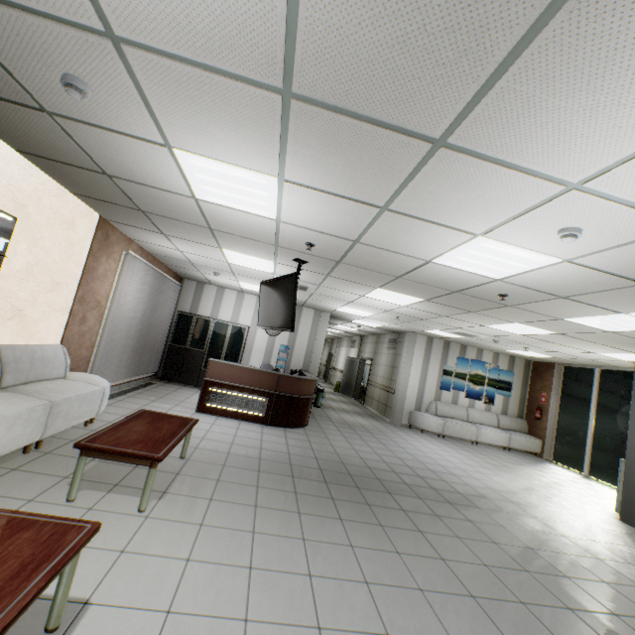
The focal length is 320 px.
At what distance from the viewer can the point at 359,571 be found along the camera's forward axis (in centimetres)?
284

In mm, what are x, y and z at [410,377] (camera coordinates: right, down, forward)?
(3294, 2131, 11273)

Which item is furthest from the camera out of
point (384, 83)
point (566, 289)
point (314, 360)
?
point (314, 360)

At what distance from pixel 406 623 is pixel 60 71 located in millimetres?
4620

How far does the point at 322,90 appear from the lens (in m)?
1.83

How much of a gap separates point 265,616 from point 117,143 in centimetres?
398

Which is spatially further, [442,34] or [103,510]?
[103,510]

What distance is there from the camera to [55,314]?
481cm

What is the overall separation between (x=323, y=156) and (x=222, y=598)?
329cm

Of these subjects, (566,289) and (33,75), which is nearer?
(33,75)

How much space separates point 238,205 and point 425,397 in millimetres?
9872

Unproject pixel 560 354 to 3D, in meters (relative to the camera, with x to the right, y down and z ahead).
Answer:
(7.03, 1.08, 9.20)

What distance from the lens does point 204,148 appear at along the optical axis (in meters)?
2.68

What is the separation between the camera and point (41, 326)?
459cm

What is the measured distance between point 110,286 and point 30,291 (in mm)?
1968

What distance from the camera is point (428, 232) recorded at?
10.9 feet

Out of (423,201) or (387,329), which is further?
(387,329)

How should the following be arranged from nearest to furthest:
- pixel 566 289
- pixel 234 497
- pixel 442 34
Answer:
pixel 442 34 → pixel 234 497 → pixel 566 289

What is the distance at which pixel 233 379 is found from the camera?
7.12 metres

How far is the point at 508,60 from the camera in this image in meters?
1.46

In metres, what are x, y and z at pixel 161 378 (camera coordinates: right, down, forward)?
(-4.69, 1.83, 9.53)

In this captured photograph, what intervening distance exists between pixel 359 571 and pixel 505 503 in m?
4.00

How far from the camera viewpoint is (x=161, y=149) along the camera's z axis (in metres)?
2.84
